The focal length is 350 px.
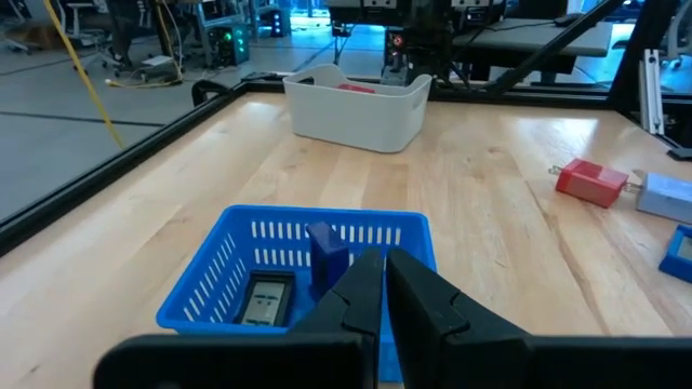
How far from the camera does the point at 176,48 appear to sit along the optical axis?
391.4 cm

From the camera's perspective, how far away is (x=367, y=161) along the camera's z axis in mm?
467

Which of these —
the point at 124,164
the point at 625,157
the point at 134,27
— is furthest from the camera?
the point at 134,27

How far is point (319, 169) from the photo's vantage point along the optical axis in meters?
0.449

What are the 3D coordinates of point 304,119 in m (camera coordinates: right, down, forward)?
(-0.065, -0.115, 0.512)

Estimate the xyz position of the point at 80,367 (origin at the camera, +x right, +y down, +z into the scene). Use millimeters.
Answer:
(-173, 109, 222)

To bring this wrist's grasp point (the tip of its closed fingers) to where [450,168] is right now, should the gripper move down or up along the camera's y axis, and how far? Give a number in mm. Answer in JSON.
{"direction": "up", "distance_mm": 58}

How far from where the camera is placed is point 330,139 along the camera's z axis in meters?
0.512

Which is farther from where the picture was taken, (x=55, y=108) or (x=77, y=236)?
(x=55, y=108)

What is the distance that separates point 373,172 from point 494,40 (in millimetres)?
688

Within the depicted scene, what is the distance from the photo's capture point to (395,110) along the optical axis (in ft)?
1.465

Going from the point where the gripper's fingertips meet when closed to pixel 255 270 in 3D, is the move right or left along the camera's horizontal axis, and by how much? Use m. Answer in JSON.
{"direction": "left", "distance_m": 0.083}

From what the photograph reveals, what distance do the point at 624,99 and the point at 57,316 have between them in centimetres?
84.8

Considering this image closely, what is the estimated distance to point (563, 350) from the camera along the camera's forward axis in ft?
0.114

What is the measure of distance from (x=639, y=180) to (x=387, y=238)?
36.6cm

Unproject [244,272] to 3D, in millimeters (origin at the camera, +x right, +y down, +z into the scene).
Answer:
(-83, 60, 280)

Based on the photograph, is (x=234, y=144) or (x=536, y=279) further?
(x=234, y=144)

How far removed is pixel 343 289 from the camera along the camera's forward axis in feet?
0.248

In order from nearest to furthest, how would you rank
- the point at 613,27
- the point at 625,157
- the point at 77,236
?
the point at 77,236 < the point at 625,157 < the point at 613,27

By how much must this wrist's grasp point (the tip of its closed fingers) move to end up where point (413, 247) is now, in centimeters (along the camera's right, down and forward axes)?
(3.8, 1.8, 15.0)

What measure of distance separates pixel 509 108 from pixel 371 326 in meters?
0.697

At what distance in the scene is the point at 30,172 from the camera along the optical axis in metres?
2.037

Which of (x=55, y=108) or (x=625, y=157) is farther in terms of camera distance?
(x=55, y=108)

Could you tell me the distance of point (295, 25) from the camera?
5.453m

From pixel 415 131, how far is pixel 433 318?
0.485 metres

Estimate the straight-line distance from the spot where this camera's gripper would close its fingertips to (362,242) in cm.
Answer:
16.5

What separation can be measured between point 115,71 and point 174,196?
442.6 centimetres
